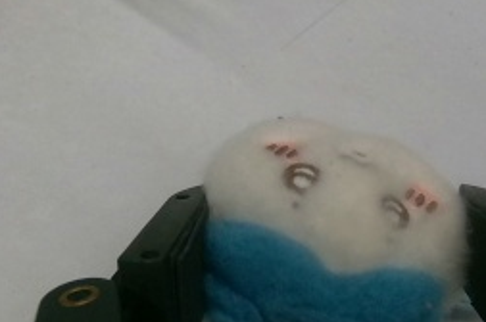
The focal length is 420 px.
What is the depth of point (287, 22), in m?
0.180
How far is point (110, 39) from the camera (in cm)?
15.7
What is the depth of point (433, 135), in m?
0.158
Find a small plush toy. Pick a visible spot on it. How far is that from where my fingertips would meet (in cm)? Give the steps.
Where the fingertips would meet: at (335, 227), depth ≈ 11.2 cm
Small plush toy: at (335, 227), depth ≈ 7.8 cm
Ahead = object depth - fingertip depth = 7.8 - 11.2 = -3.4 cm
Right of the fingertips ≈ -0.3 cm
Down from the fingertips ≈ -0.2 cm
Distance = sqrt(ahead^2 + right^2 + down^2) = sqrt((-3.4)^2 + (-0.3)^2 + (-0.2)^2) = 3.4 cm
